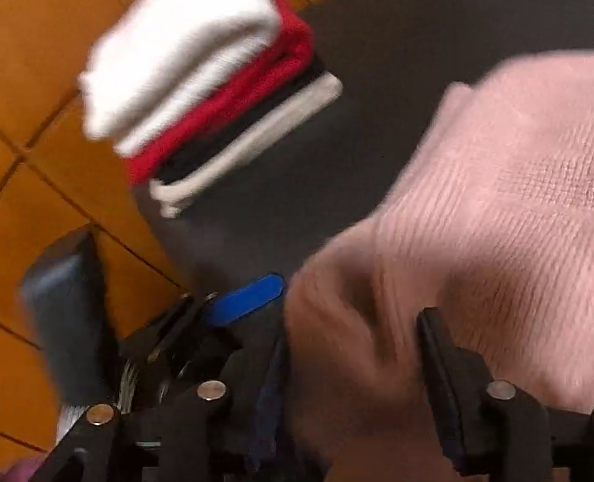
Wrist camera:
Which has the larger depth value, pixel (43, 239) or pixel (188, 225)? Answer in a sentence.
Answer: Of pixel (43, 239) and pixel (188, 225), the camera is farther from pixel (43, 239).
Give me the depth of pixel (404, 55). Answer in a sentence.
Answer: The distance between the lens and pixel (404, 55) is 14.3 inches.
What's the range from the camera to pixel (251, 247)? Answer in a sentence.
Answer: The range from the camera to pixel (251, 247) is 12.6 inches.
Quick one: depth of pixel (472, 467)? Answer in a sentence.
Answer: Pixel (472, 467) appears at a camera distance of 2.4 inches.
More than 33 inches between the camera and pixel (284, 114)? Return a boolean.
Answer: false
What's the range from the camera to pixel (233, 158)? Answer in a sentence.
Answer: The camera sees pixel (233, 158) at a depth of 15.8 inches.
